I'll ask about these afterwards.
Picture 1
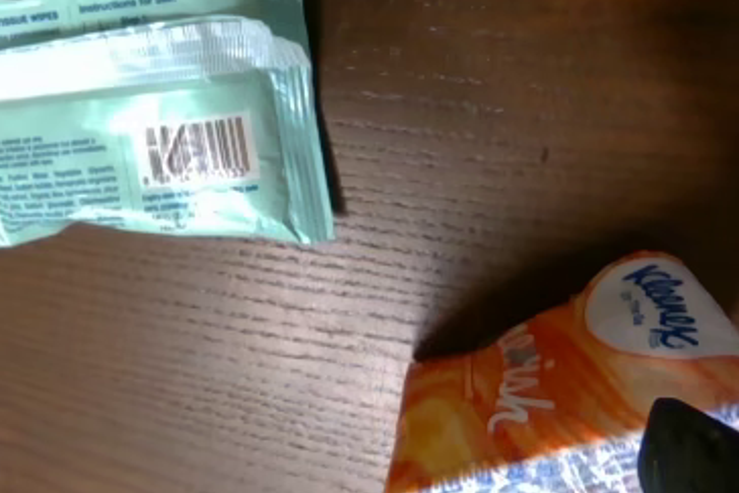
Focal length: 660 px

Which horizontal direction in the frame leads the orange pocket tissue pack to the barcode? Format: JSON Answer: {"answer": "left"}
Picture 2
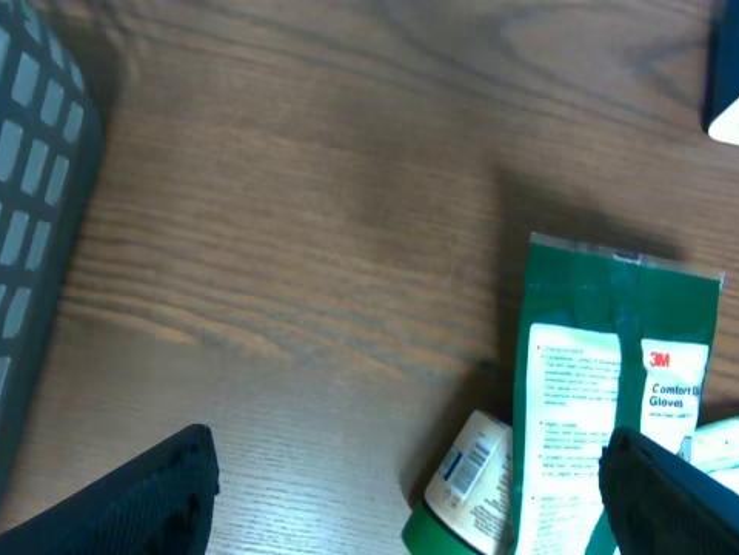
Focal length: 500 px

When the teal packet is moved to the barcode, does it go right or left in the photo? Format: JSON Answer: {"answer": "left"}
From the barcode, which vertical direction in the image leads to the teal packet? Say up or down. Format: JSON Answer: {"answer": "up"}
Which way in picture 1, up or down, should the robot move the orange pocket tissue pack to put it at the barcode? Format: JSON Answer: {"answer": "up"}
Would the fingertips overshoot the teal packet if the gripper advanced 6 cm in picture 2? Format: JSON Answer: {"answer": false}
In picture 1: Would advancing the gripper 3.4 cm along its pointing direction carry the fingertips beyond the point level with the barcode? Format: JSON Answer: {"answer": false}
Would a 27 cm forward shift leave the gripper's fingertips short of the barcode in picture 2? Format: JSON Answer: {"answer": false}
